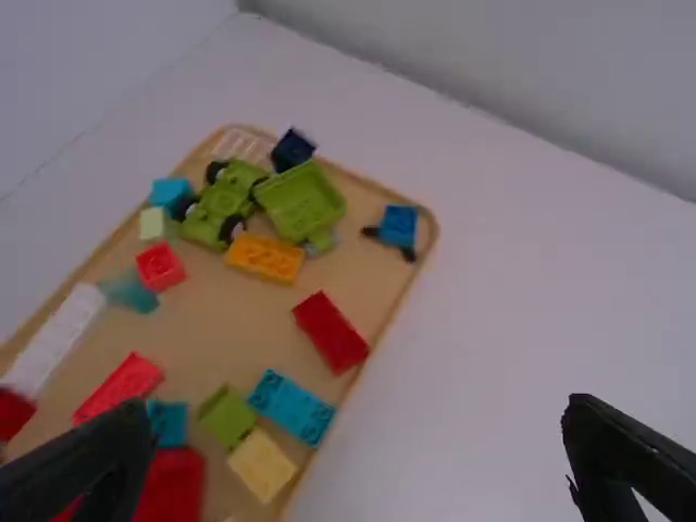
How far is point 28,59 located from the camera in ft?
1.28

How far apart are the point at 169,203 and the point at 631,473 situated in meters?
0.40

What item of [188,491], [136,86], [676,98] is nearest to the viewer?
[188,491]

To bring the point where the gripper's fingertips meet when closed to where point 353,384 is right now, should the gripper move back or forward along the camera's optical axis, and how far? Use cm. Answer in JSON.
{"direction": "forward", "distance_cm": 24.5}

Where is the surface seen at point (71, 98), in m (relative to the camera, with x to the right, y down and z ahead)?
(-0.299, -0.174, 0.439)

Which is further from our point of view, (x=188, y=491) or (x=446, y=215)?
(x=446, y=215)

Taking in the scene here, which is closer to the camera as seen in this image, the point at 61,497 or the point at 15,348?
the point at 61,497

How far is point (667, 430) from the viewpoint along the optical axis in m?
0.34

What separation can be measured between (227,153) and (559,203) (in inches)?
13.80

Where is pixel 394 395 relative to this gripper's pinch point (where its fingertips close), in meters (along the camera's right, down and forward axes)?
(0.029, 0.071, 0.249)

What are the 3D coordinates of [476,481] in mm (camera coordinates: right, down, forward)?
(90, 162, 317)

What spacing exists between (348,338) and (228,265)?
0.14 meters

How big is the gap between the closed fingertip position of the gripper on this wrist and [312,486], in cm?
25.5

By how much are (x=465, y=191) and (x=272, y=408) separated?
284mm

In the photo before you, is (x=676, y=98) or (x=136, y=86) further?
(x=136, y=86)

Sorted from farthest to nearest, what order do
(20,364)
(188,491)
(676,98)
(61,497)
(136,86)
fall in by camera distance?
(136,86), (676,98), (20,364), (188,491), (61,497)

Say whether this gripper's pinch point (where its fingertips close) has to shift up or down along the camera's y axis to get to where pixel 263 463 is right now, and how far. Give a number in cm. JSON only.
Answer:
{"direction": "down", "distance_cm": 10.7}

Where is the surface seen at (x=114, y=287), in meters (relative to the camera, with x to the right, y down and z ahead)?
(-0.213, 0.020, 0.370)

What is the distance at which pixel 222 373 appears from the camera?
0.35 meters

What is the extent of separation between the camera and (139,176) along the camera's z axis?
0.44m

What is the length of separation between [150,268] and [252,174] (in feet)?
0.42

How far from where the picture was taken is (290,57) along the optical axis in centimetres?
53.5

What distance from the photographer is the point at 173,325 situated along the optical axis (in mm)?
363

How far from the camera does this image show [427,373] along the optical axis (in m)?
0.35

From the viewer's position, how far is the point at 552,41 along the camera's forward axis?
0.42 m

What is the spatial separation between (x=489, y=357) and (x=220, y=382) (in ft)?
0.74

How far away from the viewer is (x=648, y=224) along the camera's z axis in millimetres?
431
